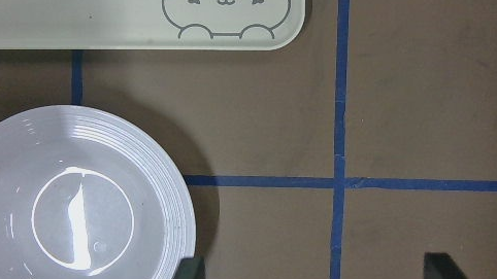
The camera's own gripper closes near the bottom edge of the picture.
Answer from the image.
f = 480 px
Is the plate located at <74, 232> sitting left or right of the fingertips?
Answer: Left.
What is the projected distance from the fingertips to the plate located at <74, 232> along the approach direction? Answer in mm. No need to be exact.
Answer: 278 millimetres.
